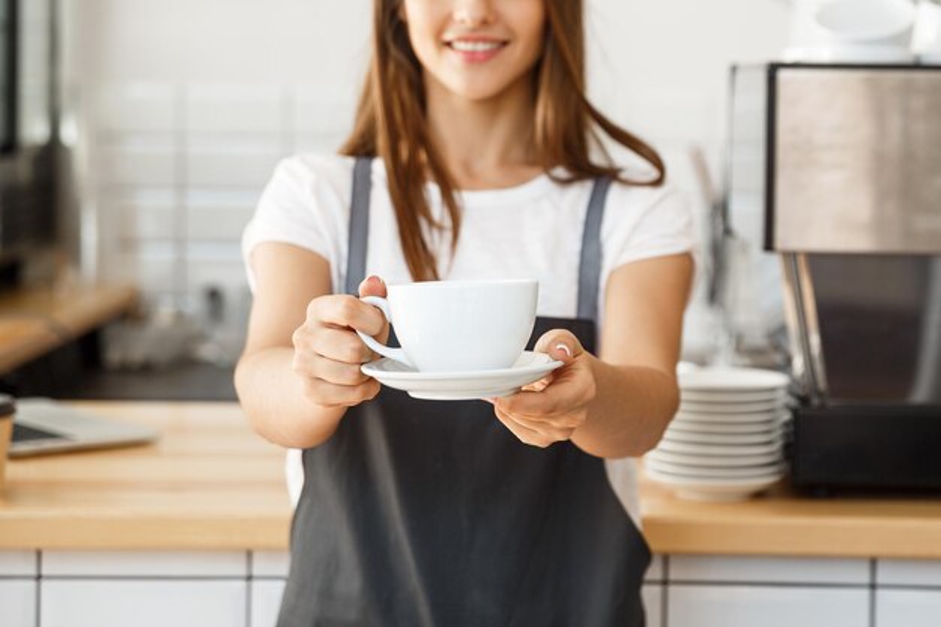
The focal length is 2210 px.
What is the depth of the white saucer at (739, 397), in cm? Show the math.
Edge pixels: (680, 396), (786, 395)
Real span ~ 11.3 cm
Apparent span = sqrt((786 - 680)**2 + (396 - 395)**2) = 106 px
Depth = focal length * real span / apparent span = 2210 * 11.3 / 106 = 235.6 cm
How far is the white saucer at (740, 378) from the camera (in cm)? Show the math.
Edge pixels: (678, 378), (789, 379)
Real span ~ 12.1 cm
Apparent span = sqrt((789 - 678)**2 + (379 - 378)**2) = 111 px
Depth = focal length * real span / apparent span = 2210 * 12.1 / 111 = 240.9 cm
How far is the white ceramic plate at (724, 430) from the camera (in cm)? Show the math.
Edge pixels: (666, 430), (782, 432)
Real span ~ 12.3 cm
Apparent span = sqrt((782 - 666)**2 + (432 - 430)**2) = 116 px
Depth = focal length * real span / apparent span = 2210 * 12.3 / 116 = 234.3 cm
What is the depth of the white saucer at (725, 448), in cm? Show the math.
Edge pixels: (655, 447), (782, 448)
Real span ~ 13.5 cm
Apparent span = sqrt((782 - 655)**2 + (448 - 447)**2) = 127 px
Depth = focal length * real span / apparent span = 2210 * 13.5 / 127 = 234.9 cm
